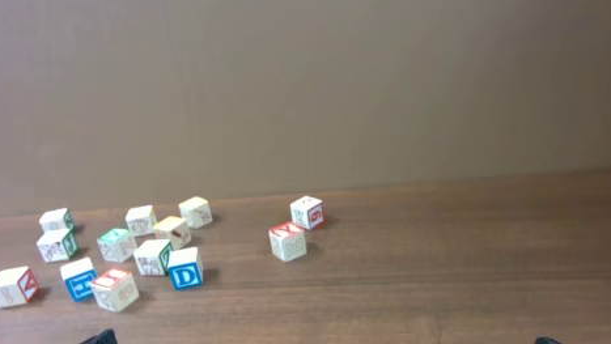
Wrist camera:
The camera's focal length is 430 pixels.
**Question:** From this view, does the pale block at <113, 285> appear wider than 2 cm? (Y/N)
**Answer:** Y

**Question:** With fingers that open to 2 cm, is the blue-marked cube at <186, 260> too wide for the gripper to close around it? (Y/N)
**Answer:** Y

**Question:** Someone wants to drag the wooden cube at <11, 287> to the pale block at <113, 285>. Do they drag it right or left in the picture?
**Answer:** right

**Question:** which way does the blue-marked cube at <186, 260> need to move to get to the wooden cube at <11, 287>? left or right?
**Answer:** left

